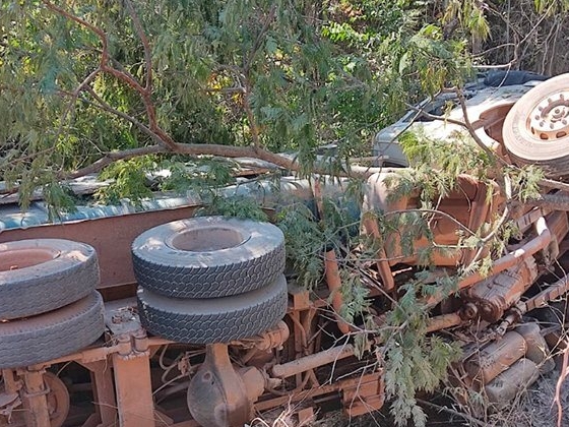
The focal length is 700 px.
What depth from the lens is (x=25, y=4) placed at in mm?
3527

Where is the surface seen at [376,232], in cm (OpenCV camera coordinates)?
(58, 12, 440)

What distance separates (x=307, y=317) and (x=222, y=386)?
780 mm

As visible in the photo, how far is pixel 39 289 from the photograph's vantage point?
310 cm

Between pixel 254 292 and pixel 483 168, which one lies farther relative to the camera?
pixel 483 168

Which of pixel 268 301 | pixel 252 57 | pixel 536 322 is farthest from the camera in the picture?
pixel 536 322

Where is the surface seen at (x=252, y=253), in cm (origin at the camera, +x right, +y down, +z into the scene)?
(-16, 20, 353)

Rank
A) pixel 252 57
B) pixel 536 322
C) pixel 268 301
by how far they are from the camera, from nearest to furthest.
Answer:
1. pixel 268 301
2. pixel 252 57
3. pixel 536 322

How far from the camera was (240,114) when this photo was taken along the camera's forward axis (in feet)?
19.4

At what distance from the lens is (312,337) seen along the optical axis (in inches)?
170

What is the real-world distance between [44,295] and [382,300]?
2402mm

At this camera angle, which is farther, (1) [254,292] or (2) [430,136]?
(2) [430,136]

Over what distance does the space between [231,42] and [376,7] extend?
14.0ft

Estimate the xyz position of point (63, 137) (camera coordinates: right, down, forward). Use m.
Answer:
(-1.48, -0.51, 4.61)

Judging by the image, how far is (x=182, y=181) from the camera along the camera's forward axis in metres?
4.42

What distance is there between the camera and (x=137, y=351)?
348cm

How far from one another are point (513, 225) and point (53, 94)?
295 centimetres

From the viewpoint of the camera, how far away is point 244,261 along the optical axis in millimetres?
3445

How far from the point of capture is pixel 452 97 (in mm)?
5897

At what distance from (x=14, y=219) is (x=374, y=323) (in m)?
2.24

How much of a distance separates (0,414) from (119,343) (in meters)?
0.65

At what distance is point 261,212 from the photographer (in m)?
4.19

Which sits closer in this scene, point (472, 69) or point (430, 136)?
point (472, 69)
